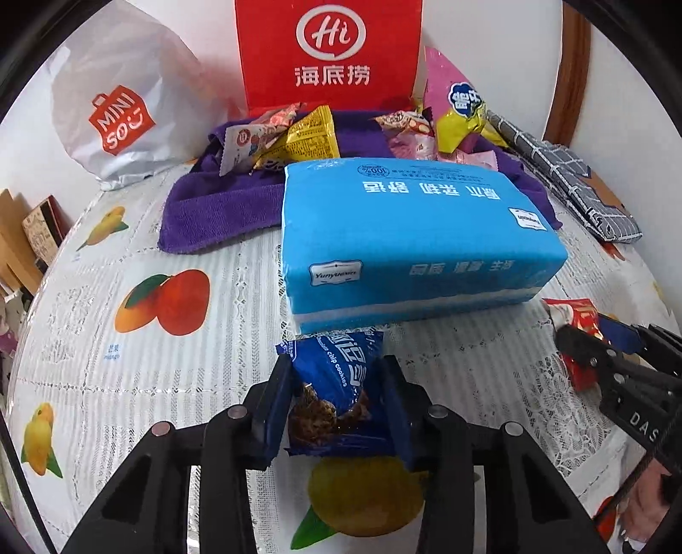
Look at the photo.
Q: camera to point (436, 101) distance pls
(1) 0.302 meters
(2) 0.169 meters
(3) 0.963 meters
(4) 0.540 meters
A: 2
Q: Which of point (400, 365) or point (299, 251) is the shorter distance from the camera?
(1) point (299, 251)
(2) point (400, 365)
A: 1
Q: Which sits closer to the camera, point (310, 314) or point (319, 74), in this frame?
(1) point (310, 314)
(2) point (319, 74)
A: 1
